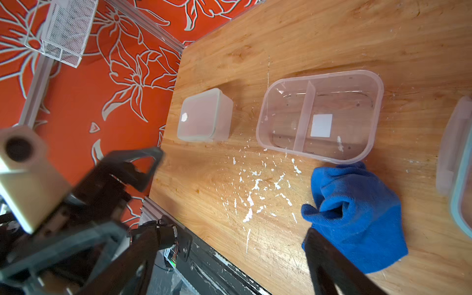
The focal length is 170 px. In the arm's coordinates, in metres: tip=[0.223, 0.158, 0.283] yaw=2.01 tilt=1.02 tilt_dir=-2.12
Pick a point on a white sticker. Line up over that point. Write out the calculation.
White sticker: pixel (322, 120)
Going straight down, the gripper lands at: (321, 219)
Error right in the picture: about 0.006 m
Error up in the picture: about 0.170 m
Picture right, in the arm's axes = (cos(yaw), sin(yaw)) = (cos(2.01), sin(2.01)) = (-0.425, 0.905)
Picture up, in the arm's axes = (-sin(yaw), cos(yaw)) = (-0.905, -0.425)
Move = error right * picture right + error up * picture up = 0.006 * (-0.425, 0.905) + 0.170 * (-0.905, -0.425) = (-0.156, -0.067) m
Target = tip + move = (0.223, 0.158) + (-0.156, -0.067) = (0.067, 0.091) m
Distance to move = sqrt((-0.156)^2 + (-0.067)^2) = 0.170 m
Already lined up (within 0.02 m)? 0.170 >= 0.02, so no
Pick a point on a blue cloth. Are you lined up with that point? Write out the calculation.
Blue cloth: pixel (358, 216)
Going straight down, the gripper lands at: (321, 219)
Error right in the picture: about 0.042 m
Error up in the picture: about 0.005 m
Picture right, in the arm's axes = (cos(yaw), sin(yaw)) = (cos(2.01), sin(2.01)) = (-0.425, 0.905)
Picture up, in the arm's axes = (-sin(yaw), cos(yaw)) = (-0.905, -0.425)
Move = error right * picture right + error up * picture up = 0.042 * (-0.425, 0.905) + 0.005 * (-0.905, -0.425) = (-0.022, 0.036) m
Target = tip + move = (0.223, 0.158) + (-0.022, 0.036) = (0.201, 0.194) m
Distance to move = sqrt((-0.022)^2 + 0.036^2) = 0.042 m
Lined up (within 0.02 m)? 0.042 >= 0.02, so no
